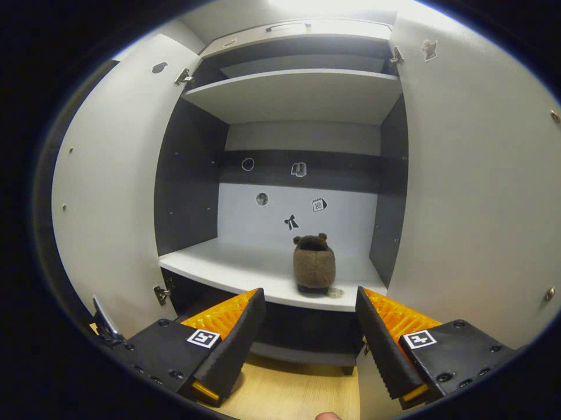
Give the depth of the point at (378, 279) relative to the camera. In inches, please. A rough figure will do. About 13 in.
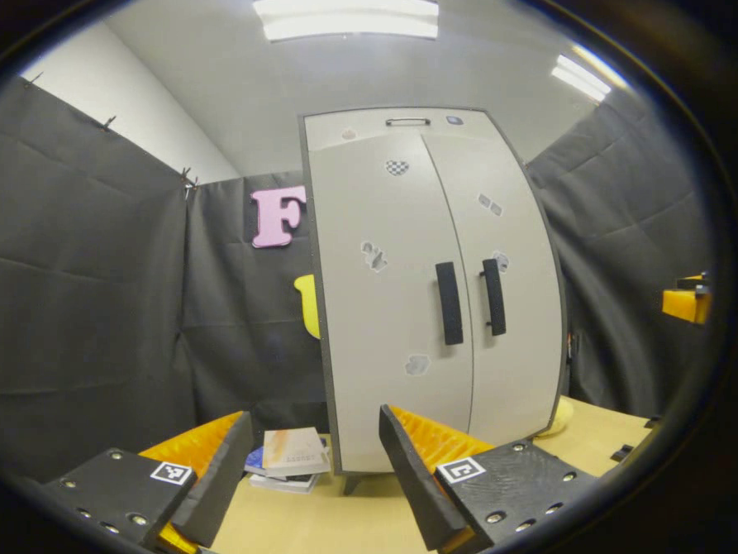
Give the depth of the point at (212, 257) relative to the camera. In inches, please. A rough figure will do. About 44 in.
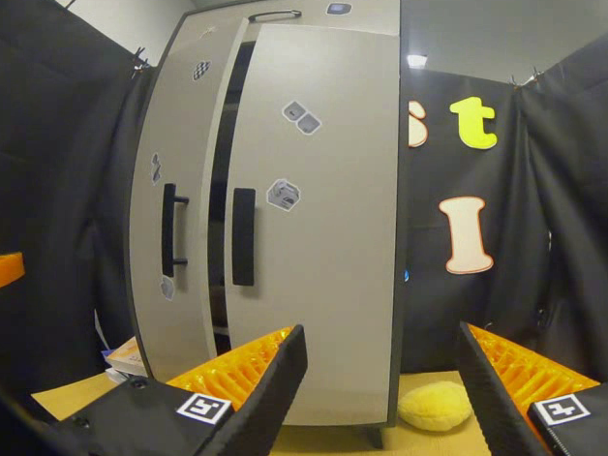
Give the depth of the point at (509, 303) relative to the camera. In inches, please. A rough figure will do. About 35 in.
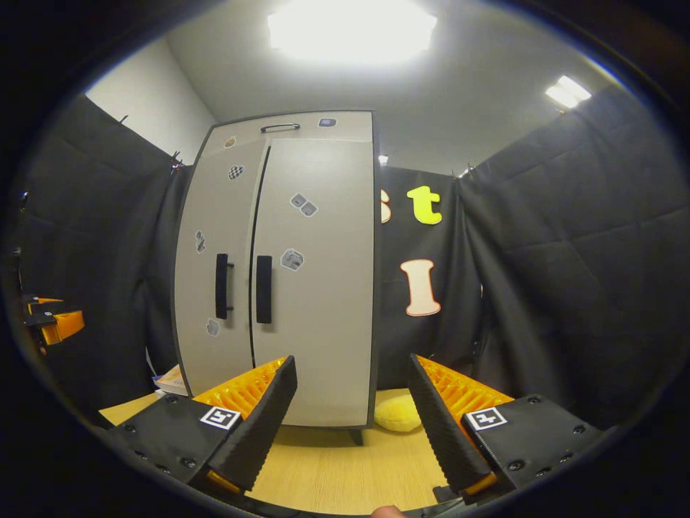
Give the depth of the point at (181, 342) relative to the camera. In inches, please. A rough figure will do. About 18 in.
